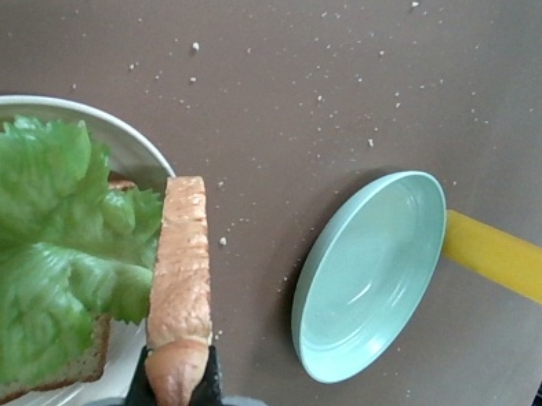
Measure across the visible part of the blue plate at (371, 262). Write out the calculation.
Real size ≈ 19.8 cm
Opposite edges: (307, 371), (426, 174)
Size in pixels = sqrt((426 - 307)^2 + (371 - 174)^2) = 230 px
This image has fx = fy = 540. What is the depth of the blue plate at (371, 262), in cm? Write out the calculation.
Depth = focal length * real size / size in pixels = 540 * 19.8 / 230 = 46.5 cm
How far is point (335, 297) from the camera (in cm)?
47.0
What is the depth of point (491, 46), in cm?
50.7
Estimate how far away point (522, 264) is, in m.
0.51
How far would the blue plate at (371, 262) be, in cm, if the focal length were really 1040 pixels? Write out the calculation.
Depth = focal length * real size / size in pixels = 1040 * 19.8 / 230 = 89.5 cm
